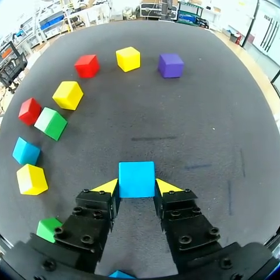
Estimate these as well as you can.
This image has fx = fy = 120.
pixel <134, 176> compared to the purple cube @ <171, 65>, nearer	pixel <134, 176>
measured depth of the held blue cube @ <136, 176>	0.101 metres
the purple cube @ <171, 65> / the held blue cube @ <136, 176> distance	0.156 metres
depth reading for pixel <166, 108>	0.154 metres
how much farther pixel <246, 111> is than pixel <57, 208>	0.046 metres
pixel <145, 135> depth estimate	0.141 metres
depth to pixel <202, 207>	0.109 metres
camera range to pixel <208, 167>	0.126 metres
